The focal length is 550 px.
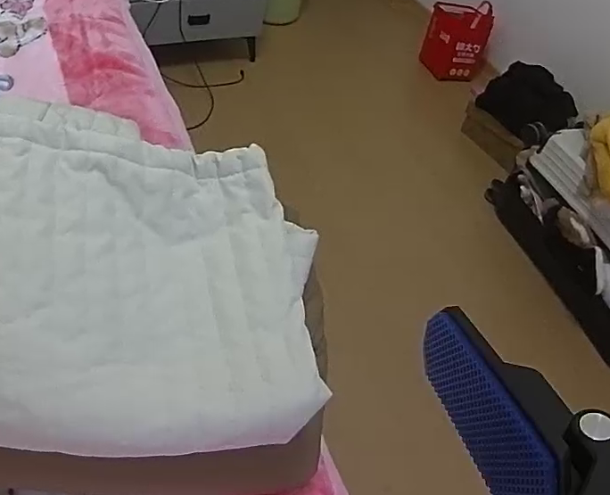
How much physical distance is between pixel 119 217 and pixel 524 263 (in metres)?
1.252

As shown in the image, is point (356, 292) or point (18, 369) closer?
point (18, 369)

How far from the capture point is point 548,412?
0.084 meters

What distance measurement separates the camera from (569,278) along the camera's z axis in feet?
4.202

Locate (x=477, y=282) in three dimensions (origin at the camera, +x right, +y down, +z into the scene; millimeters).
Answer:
(433, 95, 1328)

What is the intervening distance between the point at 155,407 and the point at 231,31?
5.058ft

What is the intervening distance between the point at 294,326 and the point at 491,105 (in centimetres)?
146.7

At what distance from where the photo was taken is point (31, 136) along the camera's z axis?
36.4 cm

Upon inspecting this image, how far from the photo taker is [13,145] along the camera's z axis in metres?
0.353

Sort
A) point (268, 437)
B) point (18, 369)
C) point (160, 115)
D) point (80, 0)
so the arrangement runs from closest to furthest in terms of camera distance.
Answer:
point (18, 369) < point (268, 437) < point (160, 115) < point (80, 0)

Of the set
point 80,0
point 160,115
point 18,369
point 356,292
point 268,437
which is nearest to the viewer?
point 18,369

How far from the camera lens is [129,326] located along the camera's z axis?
1.176 ft

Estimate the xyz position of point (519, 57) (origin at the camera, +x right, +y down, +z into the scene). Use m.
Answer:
(0.826, -0.668, 1.856)

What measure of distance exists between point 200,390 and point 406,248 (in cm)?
105.2

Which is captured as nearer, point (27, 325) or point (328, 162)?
point (27, 325)

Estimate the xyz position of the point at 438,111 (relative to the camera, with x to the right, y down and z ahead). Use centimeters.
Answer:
(46.5, -44.6, 180.0)

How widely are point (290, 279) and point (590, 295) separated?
109.9cm

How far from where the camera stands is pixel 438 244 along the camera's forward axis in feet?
4.548

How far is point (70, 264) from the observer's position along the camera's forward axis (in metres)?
0.351

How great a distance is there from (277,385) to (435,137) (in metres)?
1.457

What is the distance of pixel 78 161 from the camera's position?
0.377 m

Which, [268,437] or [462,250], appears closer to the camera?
[268,437]

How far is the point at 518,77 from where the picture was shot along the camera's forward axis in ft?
5.321
